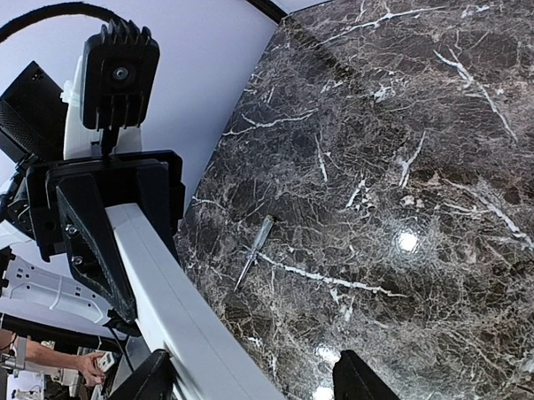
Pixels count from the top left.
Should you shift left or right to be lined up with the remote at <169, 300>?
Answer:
For the remote at <169, 300>, it's left.
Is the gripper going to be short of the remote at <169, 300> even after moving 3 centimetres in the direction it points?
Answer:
No.
